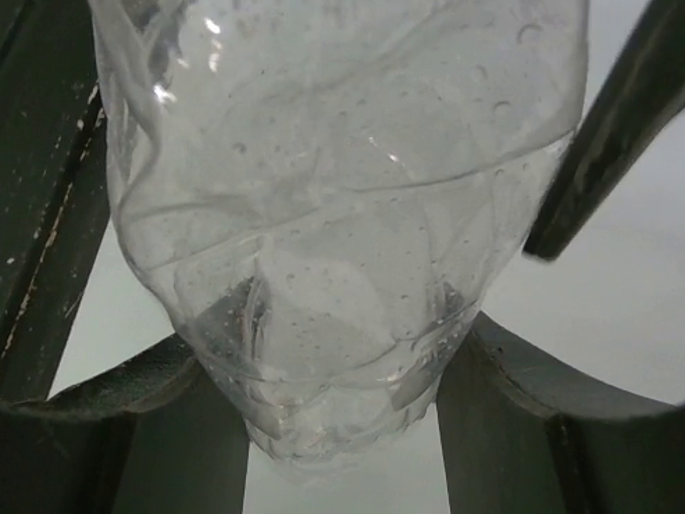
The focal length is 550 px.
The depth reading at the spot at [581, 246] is 46 cm.
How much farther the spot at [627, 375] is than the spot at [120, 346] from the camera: 12 cm.
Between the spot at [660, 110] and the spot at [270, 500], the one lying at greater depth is the spot at [270, 500].
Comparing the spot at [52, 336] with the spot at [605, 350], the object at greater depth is the spot at [605, 350].
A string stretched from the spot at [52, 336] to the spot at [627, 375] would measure 40 cm.
